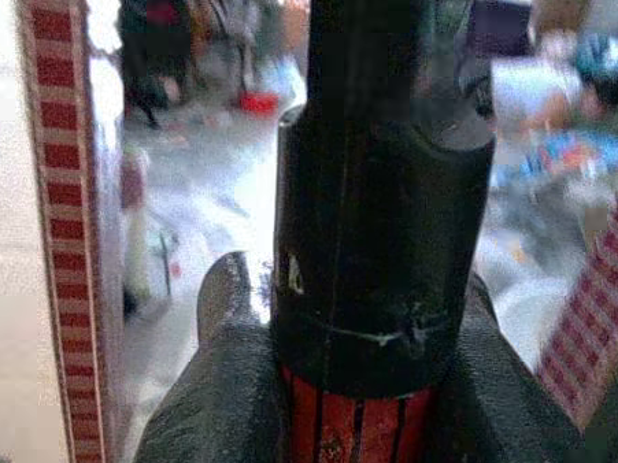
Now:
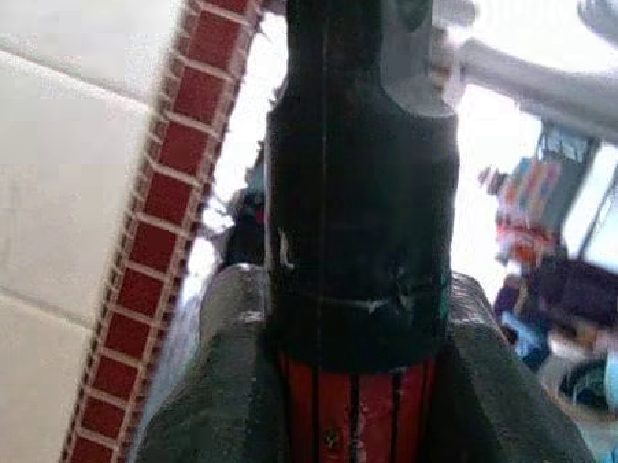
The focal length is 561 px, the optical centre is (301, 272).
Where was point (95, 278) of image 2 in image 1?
[3, 20]
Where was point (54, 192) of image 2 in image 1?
out of view
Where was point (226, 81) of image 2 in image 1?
out of view
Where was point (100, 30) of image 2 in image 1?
out of view
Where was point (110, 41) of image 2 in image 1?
out of view
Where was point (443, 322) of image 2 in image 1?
on the gripper
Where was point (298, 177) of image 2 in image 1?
on the gripper
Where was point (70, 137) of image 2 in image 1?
out of view
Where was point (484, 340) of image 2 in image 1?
on the gripper
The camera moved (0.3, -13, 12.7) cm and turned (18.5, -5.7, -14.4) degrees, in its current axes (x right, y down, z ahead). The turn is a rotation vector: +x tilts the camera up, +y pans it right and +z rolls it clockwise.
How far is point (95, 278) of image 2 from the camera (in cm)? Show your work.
Match in image 1: (3, 20)
Lens distortion: small
With the camera's turn undone = (3, 20) rotated by (-18.5, 5.7, 14.4) degrees = (136, 171)
Shift in y = 171 - 278 = -107 px
Pixels from centre = 171 - 272 = -101 px
Depth = (focal length · move down - pixels from centre · move ahead) / shift = (561 · (-13) - (-101) · 12.7) / (-107) = (-7293 - (-1282.7)) / (-107) = -6010.3 / (-107) = 56.2 cm
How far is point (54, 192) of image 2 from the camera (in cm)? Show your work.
Match in image 1: out of view, so can't triangulate
Depth ≈ 53.5 cm
